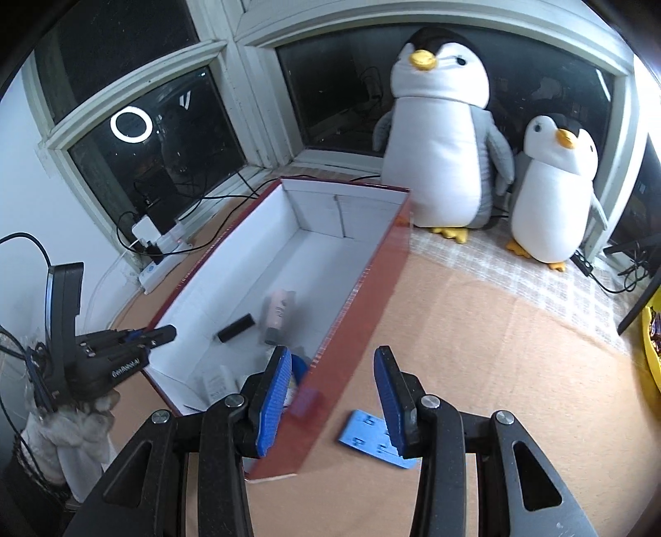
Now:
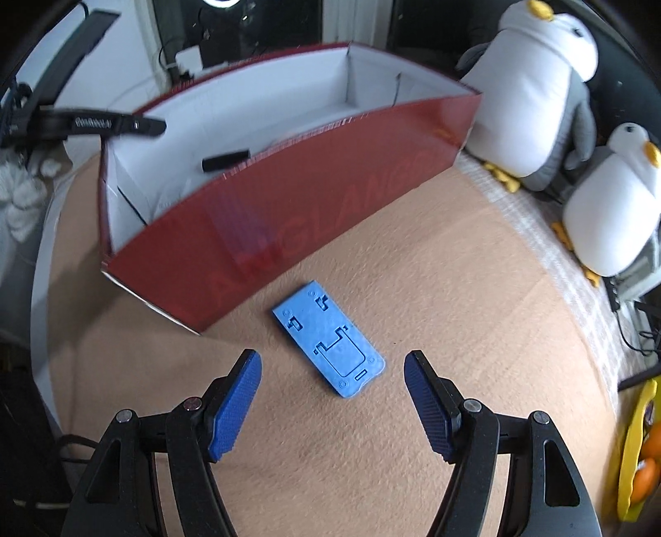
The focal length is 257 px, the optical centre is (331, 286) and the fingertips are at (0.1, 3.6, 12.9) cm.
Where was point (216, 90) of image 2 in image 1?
[201, 281]
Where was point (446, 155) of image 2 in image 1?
[402, 244]
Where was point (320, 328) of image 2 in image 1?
[375, 436]
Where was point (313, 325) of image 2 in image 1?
[370, 436]
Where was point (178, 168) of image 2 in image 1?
[200, 352]
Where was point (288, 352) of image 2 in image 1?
[362, 459]
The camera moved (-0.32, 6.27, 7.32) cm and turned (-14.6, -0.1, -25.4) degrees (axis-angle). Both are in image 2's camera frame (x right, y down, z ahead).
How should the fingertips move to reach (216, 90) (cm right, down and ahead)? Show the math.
Match in image 1: (201, 281)
Lens distortion: too large to triangulate
Depth ~ 18.2 cm
Right of the camera ~ -11.7 cm
Down from the camera ~ -19.8 cm
Offset = (right, down, depth) - fingertips = (-11.7, -19.8, 18.2) - (0.1, 3.6, 12.9) = (-11.8, -23.4, 5.3) cm
Between the fingers? no
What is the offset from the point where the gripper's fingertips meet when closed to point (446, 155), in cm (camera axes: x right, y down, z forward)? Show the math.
Match in image 1: (402, 244)
Lens distortion: too large to triangulate
Depth ~ 21.8 cm
Right of the camera ~ 11.8 cm
Down from the camera ~ -13.4 cm
Offset = (right, down, depth) - fingertips = (11.8, -13.4, 21.8) - (0.1, 3.6, 12.9) = (11.7, -17.0, 8.9) cm
Between the fingers? no
